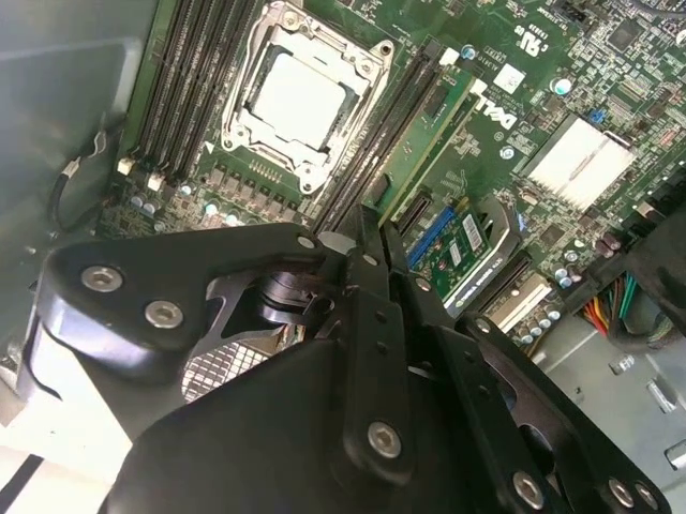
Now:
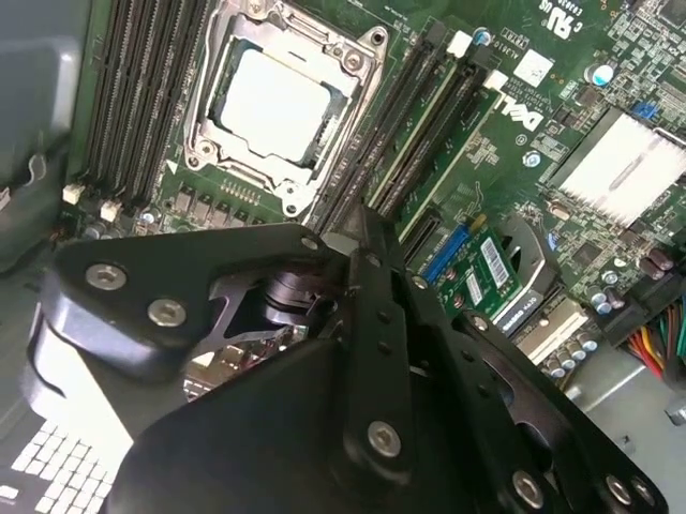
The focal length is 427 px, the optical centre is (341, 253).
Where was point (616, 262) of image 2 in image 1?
[576, 243]
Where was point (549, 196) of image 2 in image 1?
[521, 184]
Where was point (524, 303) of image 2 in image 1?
[493, 263]
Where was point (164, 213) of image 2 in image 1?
[199, 187]
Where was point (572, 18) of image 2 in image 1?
[540, 41]
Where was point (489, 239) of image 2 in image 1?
[469, 215]
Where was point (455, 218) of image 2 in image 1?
[443, 200]
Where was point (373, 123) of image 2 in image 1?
[379, 118]
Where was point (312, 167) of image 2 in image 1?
[327, 152]
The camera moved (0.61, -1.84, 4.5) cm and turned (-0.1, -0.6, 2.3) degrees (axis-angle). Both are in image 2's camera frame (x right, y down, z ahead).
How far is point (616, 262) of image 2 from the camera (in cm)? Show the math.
Same point in image 1: (576, 243)
Lens distortion: small
With the camera's turn undone = (576, 243) rotated by (0.1, 0.6, -2.3) degrees = (581, 233)
Shift in x = 581 - 616 = -35 px
Pixels from centre = 581 - 341 = 240 px
Depth = (focal length · move right - pixels from centre · move ahead) / shift = (427 · 0.61 - 240 · 4.5) / (-35) = (260.47 - 1080) / (-35) = -819.53 / (-35) = 23.4 cm
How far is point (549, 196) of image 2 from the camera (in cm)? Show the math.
Same point in image 1: (521, 184)
Lens distortion: small
With the camera's turn undone = (521, 184) rotated by (0.1, 0.6, -2.3) degrees = (523, 176)
Shift in x = 523 - 549 = -26 px
Pixels from centre = 523 - 341 = 182 px
Depth = (focal length · move right - pixels from centre · move ahead) / shift = (427 · 0.61 - 182 · 4.5) / (-26) = (260.47 - 819) / (-26) = -558.53 / (-26) = 21.5 cm
